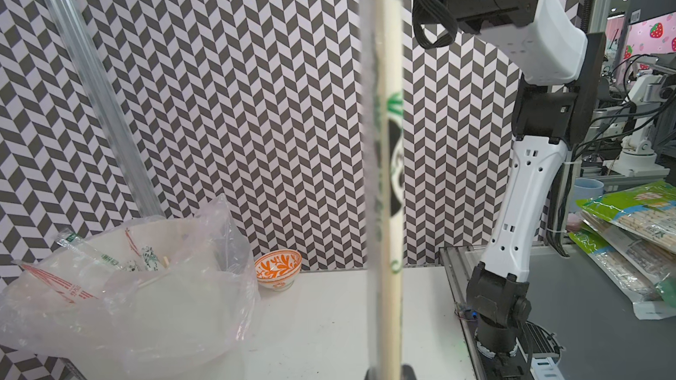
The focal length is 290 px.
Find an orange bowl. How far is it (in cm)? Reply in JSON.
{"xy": [278, 264], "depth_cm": 68.3}
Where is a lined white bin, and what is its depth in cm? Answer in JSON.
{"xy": [114, 314], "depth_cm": 28.0}
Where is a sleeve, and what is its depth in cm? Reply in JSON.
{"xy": [385, 157], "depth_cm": 5.7}
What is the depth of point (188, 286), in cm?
33.6
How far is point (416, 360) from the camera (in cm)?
48.0
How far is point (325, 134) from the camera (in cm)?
63.5
